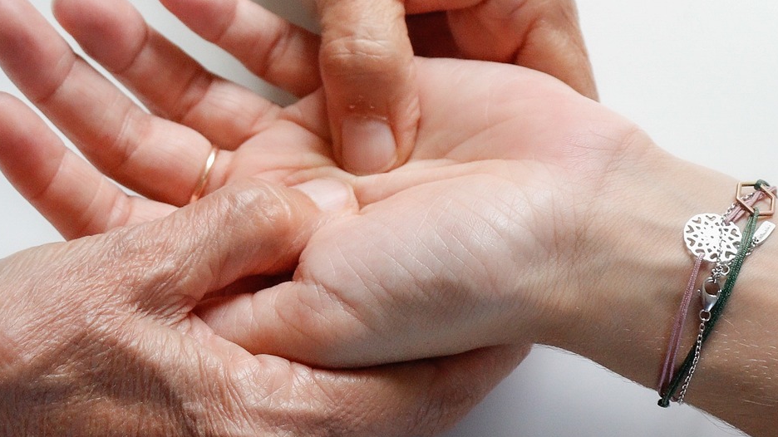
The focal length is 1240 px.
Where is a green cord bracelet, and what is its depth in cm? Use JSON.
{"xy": [711, 320], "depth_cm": 31.5}
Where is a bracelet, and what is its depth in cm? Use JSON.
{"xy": [721, 278], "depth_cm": 31.6}
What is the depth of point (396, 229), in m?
0.312
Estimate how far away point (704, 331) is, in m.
0.315
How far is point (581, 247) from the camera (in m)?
0.323
